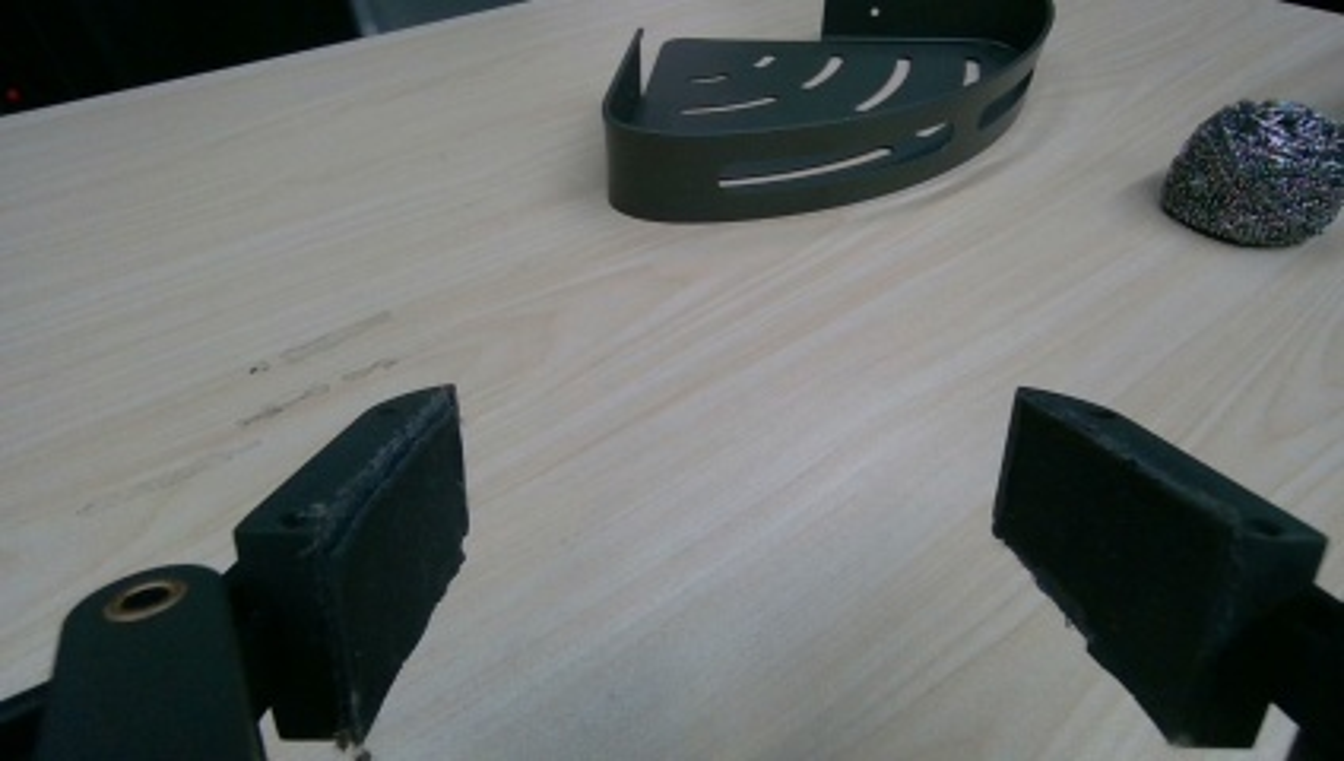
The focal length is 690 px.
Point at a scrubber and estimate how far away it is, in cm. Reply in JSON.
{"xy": [1260, 150], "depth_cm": 26.0}
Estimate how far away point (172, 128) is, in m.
0.38
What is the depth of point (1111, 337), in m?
0.24
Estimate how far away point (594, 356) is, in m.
0.24
